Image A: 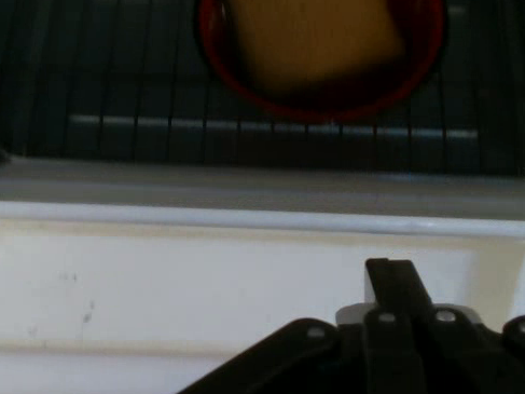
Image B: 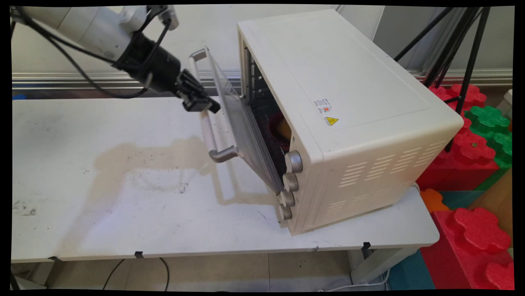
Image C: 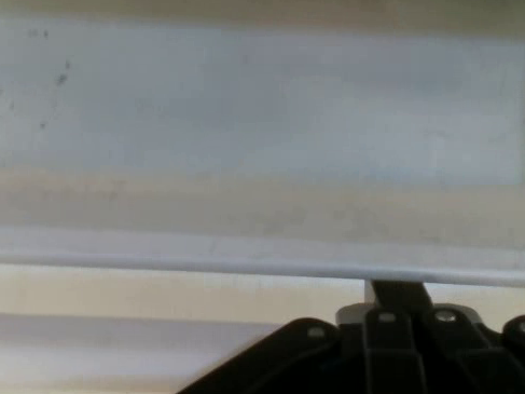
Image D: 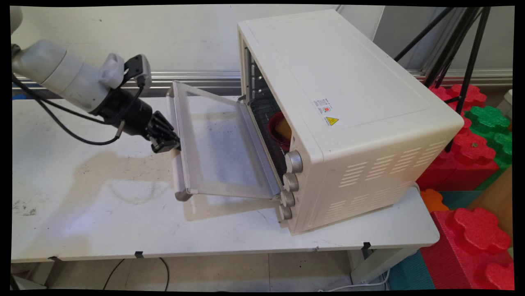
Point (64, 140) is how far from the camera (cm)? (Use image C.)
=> Its depth is about 35.8 cm.
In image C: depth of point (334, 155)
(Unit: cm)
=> 36.4 cm.
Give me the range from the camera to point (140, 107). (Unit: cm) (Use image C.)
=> Approximately 35.9 cm.
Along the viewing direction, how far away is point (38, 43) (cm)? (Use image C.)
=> 36.3 cm, roughly.
